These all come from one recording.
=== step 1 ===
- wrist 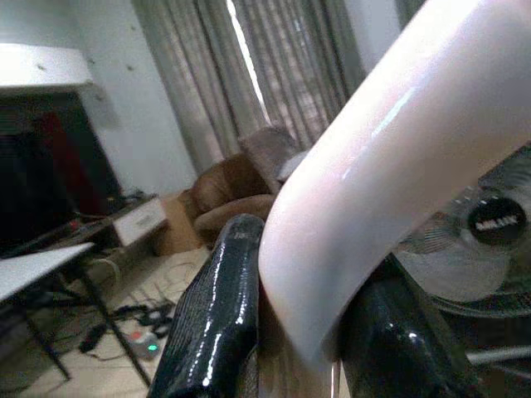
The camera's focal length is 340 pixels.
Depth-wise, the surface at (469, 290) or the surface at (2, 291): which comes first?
The surface at (469, 290)

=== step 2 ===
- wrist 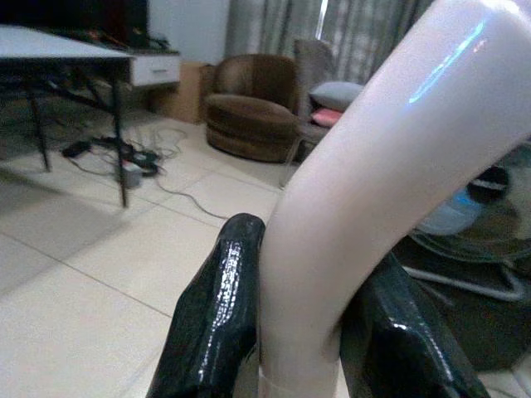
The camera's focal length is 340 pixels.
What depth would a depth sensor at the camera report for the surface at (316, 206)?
62 mm

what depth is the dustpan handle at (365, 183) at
58 mm

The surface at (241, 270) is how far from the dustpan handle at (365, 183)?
28 mm

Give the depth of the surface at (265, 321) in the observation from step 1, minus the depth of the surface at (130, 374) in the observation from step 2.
-780 mm

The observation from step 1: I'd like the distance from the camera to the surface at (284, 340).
65 mm

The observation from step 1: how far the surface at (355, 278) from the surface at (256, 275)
18 mm

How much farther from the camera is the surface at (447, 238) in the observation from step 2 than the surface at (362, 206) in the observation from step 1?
817 mm

